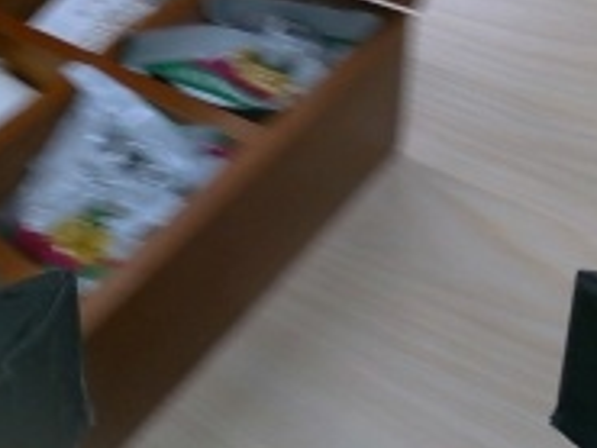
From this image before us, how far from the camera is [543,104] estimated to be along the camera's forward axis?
0.850 ft

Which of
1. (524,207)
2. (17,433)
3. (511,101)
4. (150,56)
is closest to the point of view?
(17,433)

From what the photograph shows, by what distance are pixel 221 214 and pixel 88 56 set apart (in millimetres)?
74

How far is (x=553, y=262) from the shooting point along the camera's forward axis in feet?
0.70

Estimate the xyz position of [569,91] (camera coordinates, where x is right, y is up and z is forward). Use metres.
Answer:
(0.098, 0.047, 0.263)

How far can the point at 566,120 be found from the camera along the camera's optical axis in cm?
25.3

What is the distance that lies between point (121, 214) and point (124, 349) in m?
0.04

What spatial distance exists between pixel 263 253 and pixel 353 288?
0.03 metres

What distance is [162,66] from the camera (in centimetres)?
20.2

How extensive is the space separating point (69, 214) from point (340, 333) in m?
0.08

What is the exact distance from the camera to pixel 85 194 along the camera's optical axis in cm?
18.0

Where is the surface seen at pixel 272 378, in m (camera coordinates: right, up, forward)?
(-0.007, -0.043, 0.191)

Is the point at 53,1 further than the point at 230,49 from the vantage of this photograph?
Yes

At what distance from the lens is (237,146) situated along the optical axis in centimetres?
17.6

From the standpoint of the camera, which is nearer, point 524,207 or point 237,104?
point 237,104

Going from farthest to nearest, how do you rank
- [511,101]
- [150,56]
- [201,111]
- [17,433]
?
[511,101] > [150,56] > [201,111] > [17,433]

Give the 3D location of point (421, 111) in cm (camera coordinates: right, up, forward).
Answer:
(4.4, 4.0, 26.0)

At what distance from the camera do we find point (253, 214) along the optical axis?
177 millimetres

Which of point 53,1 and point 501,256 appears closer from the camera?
point 501,256

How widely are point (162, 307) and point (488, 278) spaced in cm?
10.1

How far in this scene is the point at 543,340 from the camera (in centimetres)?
19.7

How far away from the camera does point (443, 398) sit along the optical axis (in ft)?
0.61

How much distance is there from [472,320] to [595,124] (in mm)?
95
